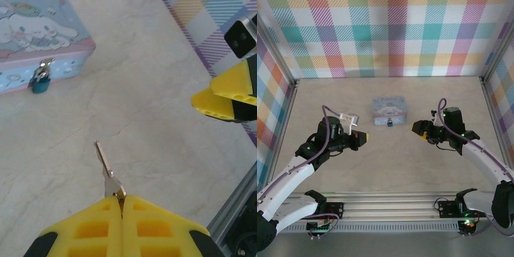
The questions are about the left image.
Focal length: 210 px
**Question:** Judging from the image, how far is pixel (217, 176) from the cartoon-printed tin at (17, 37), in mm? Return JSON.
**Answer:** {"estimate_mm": 471}

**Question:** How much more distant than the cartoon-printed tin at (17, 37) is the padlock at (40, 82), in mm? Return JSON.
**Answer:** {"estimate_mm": 48}

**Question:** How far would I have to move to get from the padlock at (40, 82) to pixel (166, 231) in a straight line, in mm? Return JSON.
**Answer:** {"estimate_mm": 290}

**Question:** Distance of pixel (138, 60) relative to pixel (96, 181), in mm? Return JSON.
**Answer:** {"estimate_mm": 313}

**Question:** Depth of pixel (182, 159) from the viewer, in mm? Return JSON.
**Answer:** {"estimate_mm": 446}

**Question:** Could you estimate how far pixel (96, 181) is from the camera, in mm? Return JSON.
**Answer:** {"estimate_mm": 317}

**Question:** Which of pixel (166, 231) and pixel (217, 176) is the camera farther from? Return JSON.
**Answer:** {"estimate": "pixel (217, 176)"}

